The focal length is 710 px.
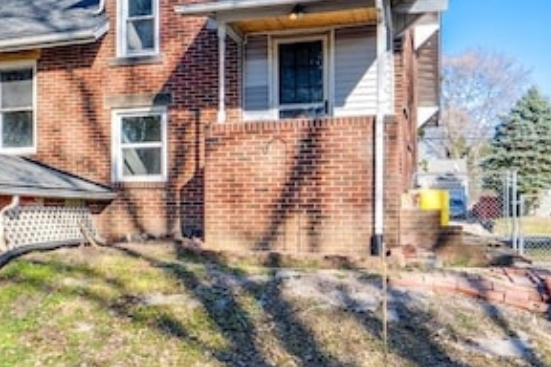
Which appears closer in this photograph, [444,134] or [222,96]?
[222,96]

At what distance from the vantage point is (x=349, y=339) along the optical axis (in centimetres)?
631

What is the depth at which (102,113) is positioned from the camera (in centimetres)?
1219

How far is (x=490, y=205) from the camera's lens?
3554 centimetres

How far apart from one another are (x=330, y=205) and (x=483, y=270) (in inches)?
84.0

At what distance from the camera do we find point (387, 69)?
11.0 meters

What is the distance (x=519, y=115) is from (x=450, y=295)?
3607 centimetres

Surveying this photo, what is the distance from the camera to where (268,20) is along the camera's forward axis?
10949 mm

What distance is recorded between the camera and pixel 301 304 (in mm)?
7006

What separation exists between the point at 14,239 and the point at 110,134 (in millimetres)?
3029

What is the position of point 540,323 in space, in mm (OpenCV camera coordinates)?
(2575, 1366, 7454)

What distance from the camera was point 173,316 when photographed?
21.6 feet

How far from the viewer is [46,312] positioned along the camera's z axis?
21.7 ft

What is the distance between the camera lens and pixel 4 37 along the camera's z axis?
1229 centimetres

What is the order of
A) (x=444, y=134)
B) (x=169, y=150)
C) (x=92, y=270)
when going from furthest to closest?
1. (x=444, y=134)
2. (x=169, y=150)
3. (x=92, y=270)

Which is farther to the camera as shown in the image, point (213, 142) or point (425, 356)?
point (213, 142)

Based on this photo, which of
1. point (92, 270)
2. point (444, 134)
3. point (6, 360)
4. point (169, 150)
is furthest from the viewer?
point (444, 134)

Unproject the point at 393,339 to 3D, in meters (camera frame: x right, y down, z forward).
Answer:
(1.00, 1.35, 6.45)

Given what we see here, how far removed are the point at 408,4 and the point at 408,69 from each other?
3.71 m

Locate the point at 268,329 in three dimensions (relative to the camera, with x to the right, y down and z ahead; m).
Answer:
(-0.08, 1.29, 6.40)

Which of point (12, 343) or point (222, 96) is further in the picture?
point (222, 96)

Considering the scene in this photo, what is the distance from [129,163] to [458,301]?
6.54m

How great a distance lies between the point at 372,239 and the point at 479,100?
40058 millimetres
